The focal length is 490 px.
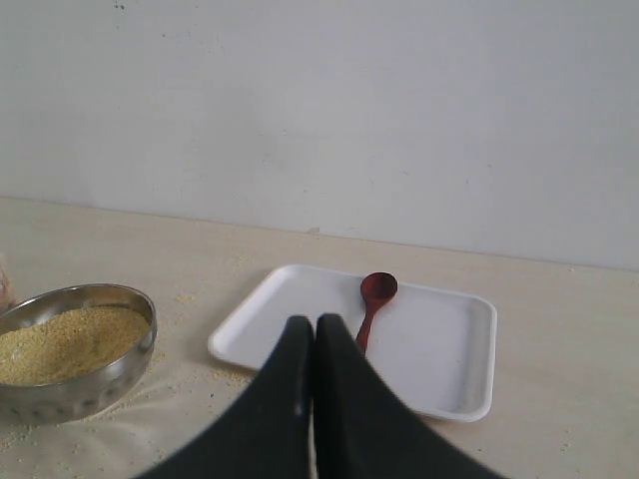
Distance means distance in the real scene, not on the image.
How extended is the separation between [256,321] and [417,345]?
0.17m

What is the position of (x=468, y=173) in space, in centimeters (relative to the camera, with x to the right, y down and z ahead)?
(19.6, -5.9, 63.9)

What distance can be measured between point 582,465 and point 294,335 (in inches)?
14.29

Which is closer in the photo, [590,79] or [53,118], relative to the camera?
[590,79]

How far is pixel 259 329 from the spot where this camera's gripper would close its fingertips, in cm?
41.1

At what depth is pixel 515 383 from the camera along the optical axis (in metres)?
0.44

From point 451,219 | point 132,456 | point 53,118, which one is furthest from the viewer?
point 53,118

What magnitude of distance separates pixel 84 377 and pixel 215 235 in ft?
1.31

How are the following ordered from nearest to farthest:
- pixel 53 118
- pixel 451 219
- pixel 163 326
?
pixel 163 326 < pixel 451 219 < pixel 53 118

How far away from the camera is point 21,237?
0.75 metres

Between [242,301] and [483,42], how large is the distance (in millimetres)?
408

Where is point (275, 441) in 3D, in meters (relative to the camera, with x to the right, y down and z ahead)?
(-0.006, 0.030, 0.067)

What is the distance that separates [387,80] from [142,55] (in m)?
0.36

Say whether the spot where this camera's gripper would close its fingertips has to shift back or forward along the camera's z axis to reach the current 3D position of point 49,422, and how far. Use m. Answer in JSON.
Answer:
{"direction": "forward", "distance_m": 0.249}

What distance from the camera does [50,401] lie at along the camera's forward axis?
355mm

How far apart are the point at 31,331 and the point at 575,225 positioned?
61.6 centimetres

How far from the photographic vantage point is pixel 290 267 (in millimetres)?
624

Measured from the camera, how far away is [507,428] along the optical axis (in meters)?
0.40

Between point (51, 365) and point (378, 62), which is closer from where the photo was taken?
point (51, 365)

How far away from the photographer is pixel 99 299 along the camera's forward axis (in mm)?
472

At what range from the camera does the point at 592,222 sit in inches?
24.37

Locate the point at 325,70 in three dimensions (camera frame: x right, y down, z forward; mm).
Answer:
(11, -193, 638)

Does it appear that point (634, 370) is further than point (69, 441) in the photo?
Yes

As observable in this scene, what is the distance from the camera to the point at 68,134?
2.668ft

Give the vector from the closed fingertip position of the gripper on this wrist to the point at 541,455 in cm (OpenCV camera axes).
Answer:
(16.8, 14.5, 25.1)

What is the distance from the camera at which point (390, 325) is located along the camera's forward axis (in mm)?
523

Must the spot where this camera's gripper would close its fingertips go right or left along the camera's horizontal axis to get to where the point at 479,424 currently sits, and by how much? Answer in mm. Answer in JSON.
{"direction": "right", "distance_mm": 131}
